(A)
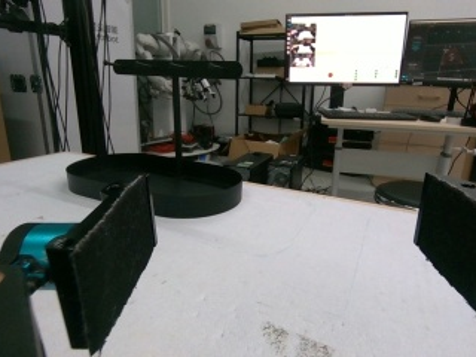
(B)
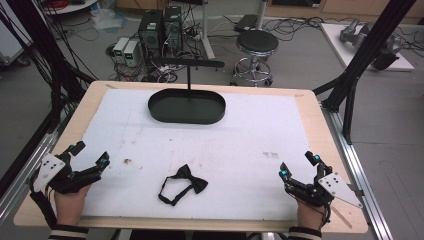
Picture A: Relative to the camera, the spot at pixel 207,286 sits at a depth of 0.28 metres.
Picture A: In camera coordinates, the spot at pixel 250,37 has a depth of 3.09 metres.
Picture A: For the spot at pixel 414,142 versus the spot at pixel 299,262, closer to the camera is the spot at pixel 299,262.
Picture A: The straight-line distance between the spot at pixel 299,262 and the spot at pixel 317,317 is 0.08 metres.
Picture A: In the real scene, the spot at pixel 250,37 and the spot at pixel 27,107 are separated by 1.98 metres, point to point.
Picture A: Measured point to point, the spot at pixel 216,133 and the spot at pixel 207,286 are 3.42 metres apart.
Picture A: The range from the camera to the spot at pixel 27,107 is 2.11 metres.
